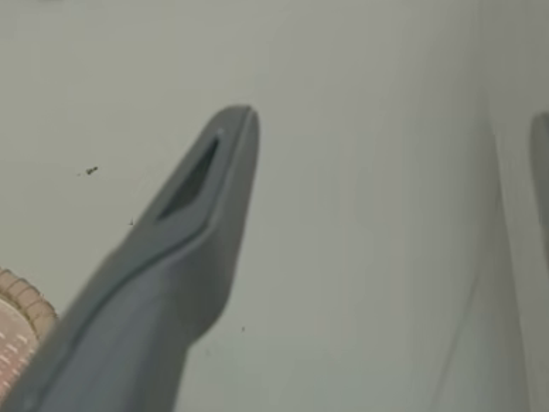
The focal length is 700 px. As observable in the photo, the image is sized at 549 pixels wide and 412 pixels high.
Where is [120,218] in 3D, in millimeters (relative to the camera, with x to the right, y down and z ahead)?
(-107, 7, 526)

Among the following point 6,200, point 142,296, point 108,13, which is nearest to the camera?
point 142,296

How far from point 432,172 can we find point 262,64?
17.9cm

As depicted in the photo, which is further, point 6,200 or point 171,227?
point 6,200

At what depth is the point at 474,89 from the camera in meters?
0.531

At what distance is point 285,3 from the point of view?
62.0 centimetres

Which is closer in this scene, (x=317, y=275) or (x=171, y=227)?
(x=171, y=227)

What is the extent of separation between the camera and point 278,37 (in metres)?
0.600

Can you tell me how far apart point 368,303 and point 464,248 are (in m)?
0.074

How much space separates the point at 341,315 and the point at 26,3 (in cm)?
43.9

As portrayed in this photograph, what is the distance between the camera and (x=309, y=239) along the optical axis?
1.605 feet

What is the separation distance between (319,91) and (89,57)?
208 mm

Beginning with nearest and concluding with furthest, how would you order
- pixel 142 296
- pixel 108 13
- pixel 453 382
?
pixel 142 296 < pixel 453 382 < pixel 108 13

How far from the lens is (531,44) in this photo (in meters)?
0.244

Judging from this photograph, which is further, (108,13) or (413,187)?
(108,13)

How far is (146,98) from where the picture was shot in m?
0.586

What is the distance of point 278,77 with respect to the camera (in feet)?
1.882

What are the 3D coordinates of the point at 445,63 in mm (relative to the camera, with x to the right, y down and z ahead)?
(138, -117, 551)

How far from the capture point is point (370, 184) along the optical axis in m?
0.504

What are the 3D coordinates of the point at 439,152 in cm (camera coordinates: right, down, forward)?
(12.1, -3.9, 50.7)

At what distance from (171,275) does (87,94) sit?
54.6cm

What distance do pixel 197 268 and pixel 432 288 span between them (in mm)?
387

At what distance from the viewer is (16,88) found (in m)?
0.617
